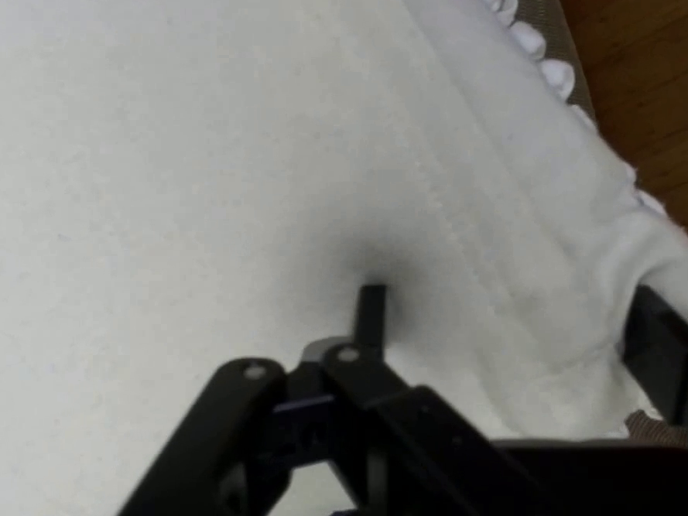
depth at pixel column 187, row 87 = 16.4 centimetres
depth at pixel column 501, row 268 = 14.5 centimetres
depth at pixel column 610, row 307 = 14.4 centimetres
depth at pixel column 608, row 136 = 63.6 centimetres
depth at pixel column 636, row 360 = 14.5 centimetres
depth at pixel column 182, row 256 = 16.8 centimetres
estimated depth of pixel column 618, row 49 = 61.4 centimetres
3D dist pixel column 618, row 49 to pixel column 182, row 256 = 61.8 centimetres
